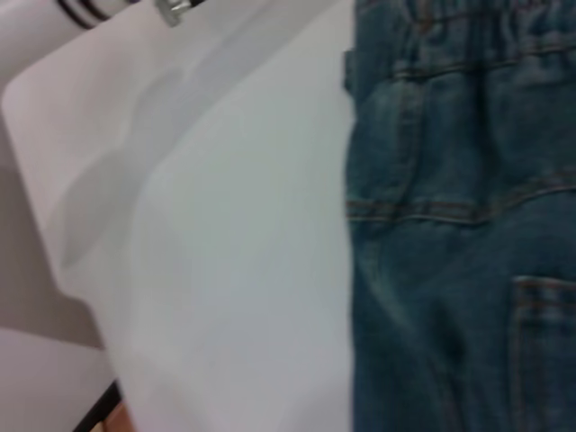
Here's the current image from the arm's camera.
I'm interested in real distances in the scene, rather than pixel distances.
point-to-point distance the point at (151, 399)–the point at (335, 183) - 17.7 cm
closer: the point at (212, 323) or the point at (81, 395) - the point at (212, 323)
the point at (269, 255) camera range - 33.7 cm
